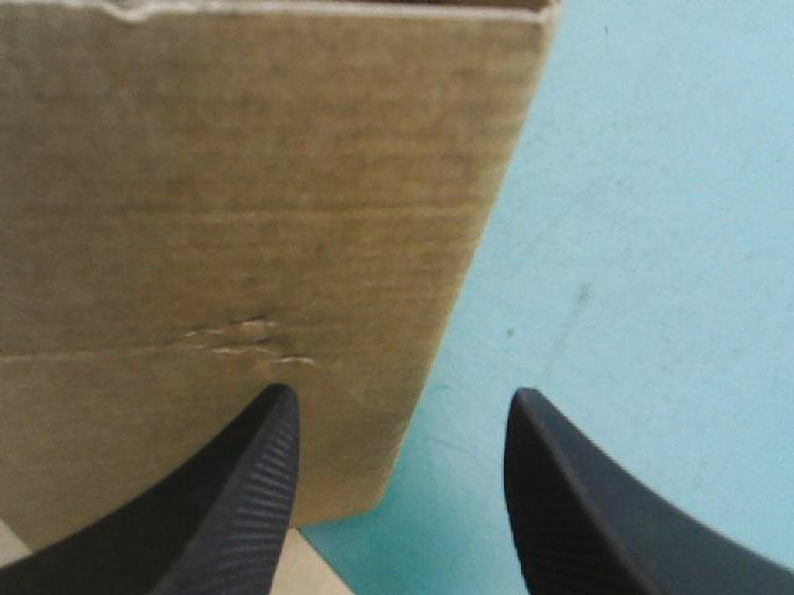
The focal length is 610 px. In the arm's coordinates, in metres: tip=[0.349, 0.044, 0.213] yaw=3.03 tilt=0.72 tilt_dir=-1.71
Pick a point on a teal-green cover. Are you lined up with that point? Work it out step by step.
Teal-green cover: at (644, 222)
Where the gripper would land if it went straight down: (386, 465)
Gap right in the image ≈ 0.118 m
Gap up in the image ≈ 0.111 m
Image right, in the arm's axes = (cos(yaw), sin(yaw)) = (cos(3.03), sin(3.03)) = (-0.994, 0.111)
Image up, in the arm's axes = (-sin(yaw), cos(yaw)) = (-0.111, -0.994)
Move = gap right · image right + gap up · image up = 0.118 · (-0.994, 0.111) + 0.111 · (-0.111, -0.994) = (-0.130, -0.097) m
Target = tip + move = (0.349, 0.044) + (-0.130, -0.097) = (0.219, -0.053) m
Length of the move = √((-0.130)² + (-0.097)²) = 0.162 m
Lined up (within 0.02 m)? 0.162 ≥ 0.02, so no
